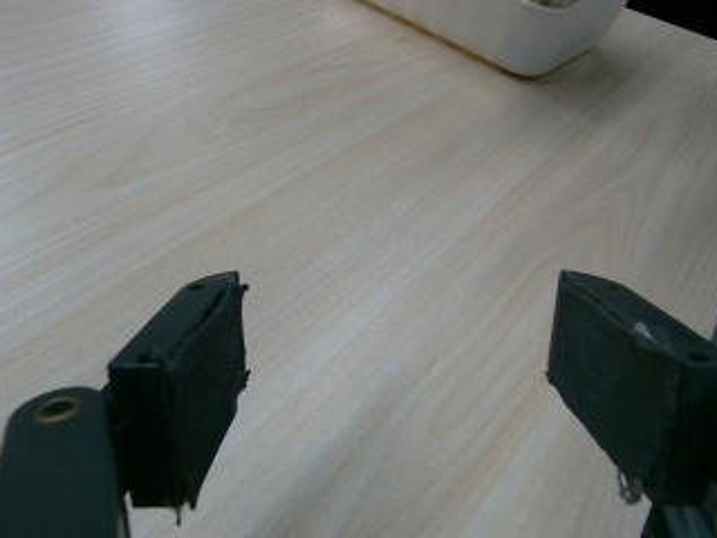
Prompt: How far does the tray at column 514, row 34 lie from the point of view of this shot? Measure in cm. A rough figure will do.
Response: 33 cm

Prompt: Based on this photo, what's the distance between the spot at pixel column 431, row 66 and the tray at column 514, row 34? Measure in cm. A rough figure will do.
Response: 6 cm

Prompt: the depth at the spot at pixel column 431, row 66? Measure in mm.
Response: 346 mm

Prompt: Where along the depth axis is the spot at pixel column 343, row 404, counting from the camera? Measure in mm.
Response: 168 mm

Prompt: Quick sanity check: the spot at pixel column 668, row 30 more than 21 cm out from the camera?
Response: yes

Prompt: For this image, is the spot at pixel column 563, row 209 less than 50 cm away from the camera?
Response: yes

